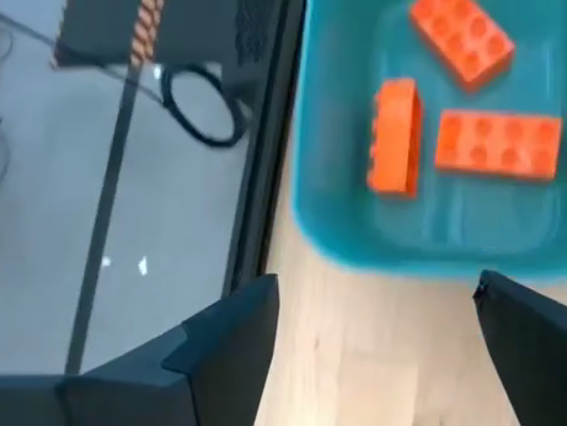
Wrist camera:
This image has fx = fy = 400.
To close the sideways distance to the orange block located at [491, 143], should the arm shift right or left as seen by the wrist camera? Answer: right
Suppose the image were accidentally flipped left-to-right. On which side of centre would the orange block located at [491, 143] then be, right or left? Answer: left
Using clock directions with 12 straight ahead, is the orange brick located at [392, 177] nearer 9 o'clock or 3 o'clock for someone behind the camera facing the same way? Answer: 3 o'clock
